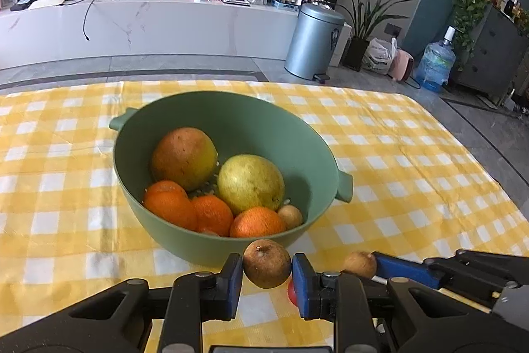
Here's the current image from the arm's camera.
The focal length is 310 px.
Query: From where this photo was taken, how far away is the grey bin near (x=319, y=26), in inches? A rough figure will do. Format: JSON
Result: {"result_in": 57}
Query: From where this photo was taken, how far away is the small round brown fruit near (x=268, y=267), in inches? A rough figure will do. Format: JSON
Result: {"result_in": 6}
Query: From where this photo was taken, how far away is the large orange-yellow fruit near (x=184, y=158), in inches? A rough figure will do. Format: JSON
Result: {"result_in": 11}
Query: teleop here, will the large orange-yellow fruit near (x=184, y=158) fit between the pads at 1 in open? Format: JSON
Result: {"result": false}
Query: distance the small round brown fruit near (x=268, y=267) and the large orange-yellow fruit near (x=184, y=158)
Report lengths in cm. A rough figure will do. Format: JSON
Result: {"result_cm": 17}
